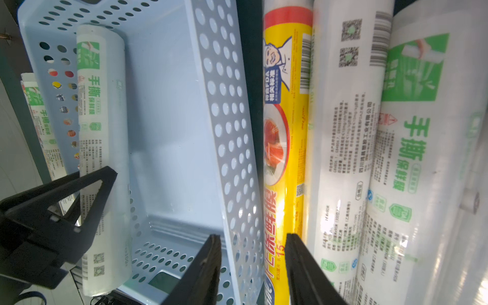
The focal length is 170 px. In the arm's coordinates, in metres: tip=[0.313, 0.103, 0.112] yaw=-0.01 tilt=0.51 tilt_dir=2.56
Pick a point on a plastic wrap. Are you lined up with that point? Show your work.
Plastic wrap: pixel (103, 105)
Spot straight below the gripper: (283, 198)
Error right in the picture ~ -0.215 m
Error up in the picture ~ 0.076 m
Picture right, in the arm's axes = (cos(yaw), sin(yaw)) = (cos(-0.01), sin(-0.01)) = (1.000, -0.010)
Picture up, in the arm's axes = (-sin(yaw), cos(yaw)) = (0.010, 1.000)
Move = error right * picture right + error up * picture up = -0.215 * (1.000, -0.010) + 0.076 * (0.010, 1.000) = (-0.214, 0.078) m
New position = tip + move = (0.313, 0.103) + (-0.214, 0.078) = (0.099, 0.181) m
Distance to move = sqrt((-0.214)**2 + 0.078**2) = 0.228 m
Lined up (within 0.02 m)? 0.228 >= 0.02, so no
